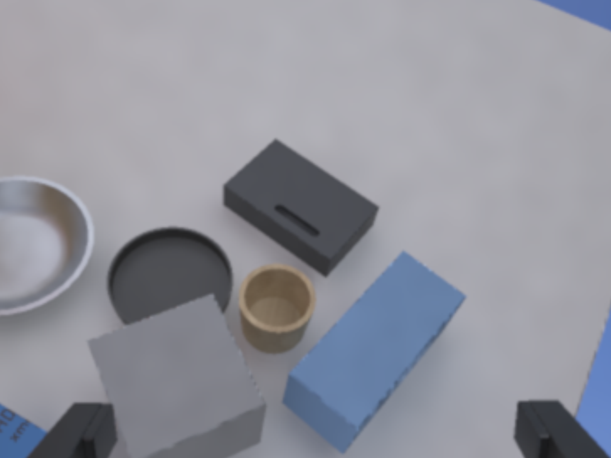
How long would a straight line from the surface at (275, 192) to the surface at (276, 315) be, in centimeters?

8 centimeters

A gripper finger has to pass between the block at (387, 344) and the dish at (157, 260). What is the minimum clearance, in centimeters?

6 centimeters

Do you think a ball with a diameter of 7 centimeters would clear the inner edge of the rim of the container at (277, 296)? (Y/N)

N

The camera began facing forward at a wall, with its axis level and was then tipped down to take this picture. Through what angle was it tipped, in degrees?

55°

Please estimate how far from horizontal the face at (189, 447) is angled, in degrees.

89°

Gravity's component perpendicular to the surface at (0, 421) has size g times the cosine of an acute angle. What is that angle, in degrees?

0°

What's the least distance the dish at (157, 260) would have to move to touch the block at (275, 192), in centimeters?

3 centimeters

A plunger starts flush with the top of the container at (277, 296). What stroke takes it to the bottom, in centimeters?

3 centimeters

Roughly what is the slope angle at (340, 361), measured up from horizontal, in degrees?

0°

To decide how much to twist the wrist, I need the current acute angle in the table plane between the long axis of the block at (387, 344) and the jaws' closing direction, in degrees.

50°

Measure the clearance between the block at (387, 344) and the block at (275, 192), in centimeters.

3 centimeters

